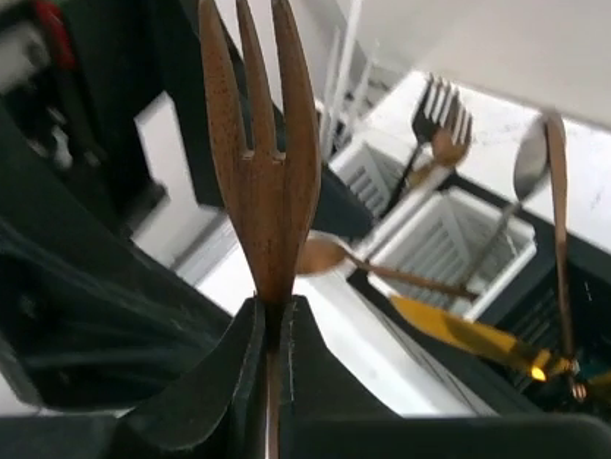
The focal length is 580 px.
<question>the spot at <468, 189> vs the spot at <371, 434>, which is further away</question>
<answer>Between the spot at <468, 189> and the spot at <371, 434>, the object deeper in the scene is the spot at <468, 189>.</answer>
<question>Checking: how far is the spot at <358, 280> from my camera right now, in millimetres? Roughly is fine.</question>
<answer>The range from the camera to the spot at <358, 280> is 382 mm.</answer>
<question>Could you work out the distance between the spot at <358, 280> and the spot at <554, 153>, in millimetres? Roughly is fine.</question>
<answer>Measured in 3D, the distance from the spot at <358, 280> to the spot at <554, 153> is 145 mm.</answer>
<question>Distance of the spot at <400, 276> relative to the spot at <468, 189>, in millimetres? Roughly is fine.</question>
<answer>The spot at <468, 189> and the spot at <400, 276> are 72 mm apart.</answer>
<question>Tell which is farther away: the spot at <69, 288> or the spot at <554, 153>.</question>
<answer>Looking at the spot at <69, 288> and the spot at <554, 153>, the one further back is the spot at <554, 153>.</answer>
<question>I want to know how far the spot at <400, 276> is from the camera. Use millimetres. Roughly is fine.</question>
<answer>As far as I can tell, the spot at <400, 276> is 380 mm from the camera.</answer>
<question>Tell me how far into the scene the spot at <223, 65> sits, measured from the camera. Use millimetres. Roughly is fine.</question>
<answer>Relative to the camera, the spot at <223, 65> sits at a depth of 113 mm.</answer>
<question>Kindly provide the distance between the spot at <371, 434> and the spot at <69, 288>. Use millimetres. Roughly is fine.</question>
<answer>Measured in 3D, the distance from the spot at <371, 434> to the spot at <69, 288> is 138 mm.</answer>
